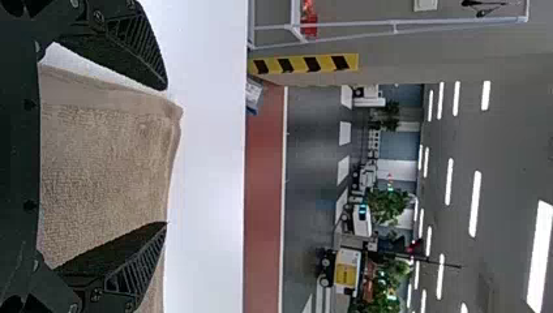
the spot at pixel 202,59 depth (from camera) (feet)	1.0
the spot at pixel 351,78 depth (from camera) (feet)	7.3
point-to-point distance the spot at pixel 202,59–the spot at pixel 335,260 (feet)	17.7
